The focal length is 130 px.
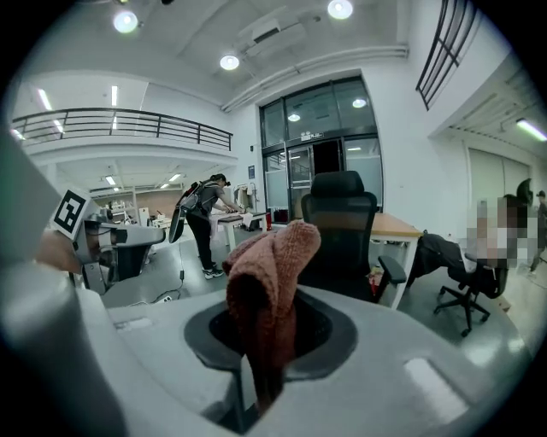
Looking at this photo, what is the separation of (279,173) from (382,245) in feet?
10.975

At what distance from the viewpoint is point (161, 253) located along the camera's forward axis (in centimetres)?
231.6

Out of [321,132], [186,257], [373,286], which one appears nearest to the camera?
[373,286]

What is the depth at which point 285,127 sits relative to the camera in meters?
3.494

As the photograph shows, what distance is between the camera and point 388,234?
0.665m

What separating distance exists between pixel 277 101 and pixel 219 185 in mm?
4091

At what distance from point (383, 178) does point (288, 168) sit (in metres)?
2.529

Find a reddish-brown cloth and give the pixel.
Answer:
[272,255]

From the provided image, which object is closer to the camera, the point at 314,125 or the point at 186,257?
the point at 186,257

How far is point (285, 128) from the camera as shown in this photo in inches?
137.60

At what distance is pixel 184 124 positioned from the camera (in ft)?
9.196

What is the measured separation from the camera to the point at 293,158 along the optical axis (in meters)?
3.589

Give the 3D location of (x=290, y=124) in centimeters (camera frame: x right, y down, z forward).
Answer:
(48.3, -302.9, 346.1)

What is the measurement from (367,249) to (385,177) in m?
2.683

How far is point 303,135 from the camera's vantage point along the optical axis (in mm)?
3178

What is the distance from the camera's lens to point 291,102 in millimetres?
3284

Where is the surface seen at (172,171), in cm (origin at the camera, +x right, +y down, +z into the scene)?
(-380.3, -184.4, 391.6)
